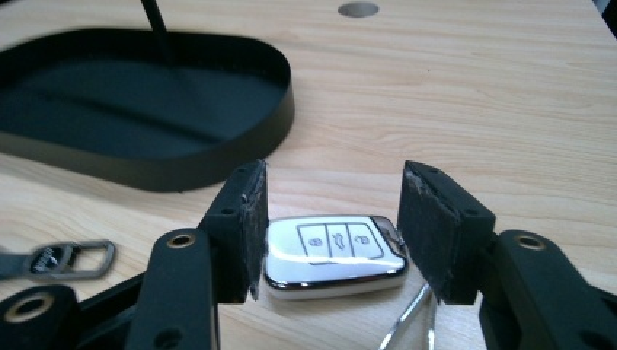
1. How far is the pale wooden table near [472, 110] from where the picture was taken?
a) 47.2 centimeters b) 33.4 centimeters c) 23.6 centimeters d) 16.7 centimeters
c) 23.6 centimeters
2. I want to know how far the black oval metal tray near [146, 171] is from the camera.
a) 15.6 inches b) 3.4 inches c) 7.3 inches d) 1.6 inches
c) 7.3 inches
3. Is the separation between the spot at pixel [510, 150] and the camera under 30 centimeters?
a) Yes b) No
a) Yes
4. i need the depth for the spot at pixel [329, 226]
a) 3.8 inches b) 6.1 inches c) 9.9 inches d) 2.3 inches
b) 6.1 inches
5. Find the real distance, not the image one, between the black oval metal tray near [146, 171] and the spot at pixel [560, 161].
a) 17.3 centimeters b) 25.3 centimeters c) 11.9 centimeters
b) 25.3 centimeters
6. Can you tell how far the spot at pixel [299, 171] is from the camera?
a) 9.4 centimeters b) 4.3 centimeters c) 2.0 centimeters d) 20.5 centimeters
d) 20.5 centimeters
